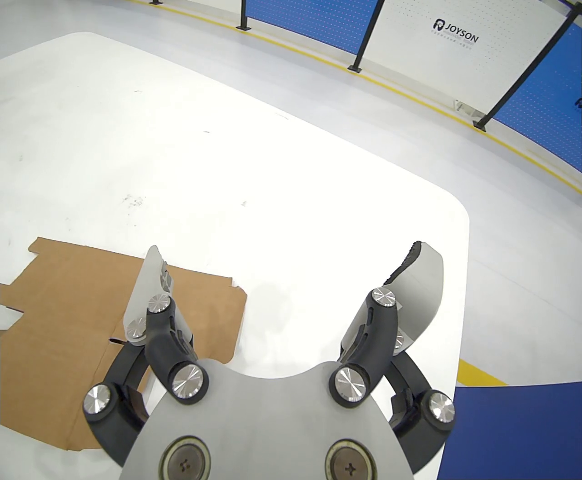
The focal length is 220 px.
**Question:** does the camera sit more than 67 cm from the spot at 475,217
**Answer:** yes

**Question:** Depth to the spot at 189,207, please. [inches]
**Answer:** Around 10.8 in.

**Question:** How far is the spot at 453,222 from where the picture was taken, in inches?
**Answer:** Looks like 13.0 in.

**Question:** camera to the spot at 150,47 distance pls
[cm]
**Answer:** About 193.3 cm from the camera.

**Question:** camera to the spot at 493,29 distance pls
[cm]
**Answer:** Maybe 161.8 cm.

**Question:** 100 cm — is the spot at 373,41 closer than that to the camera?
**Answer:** no

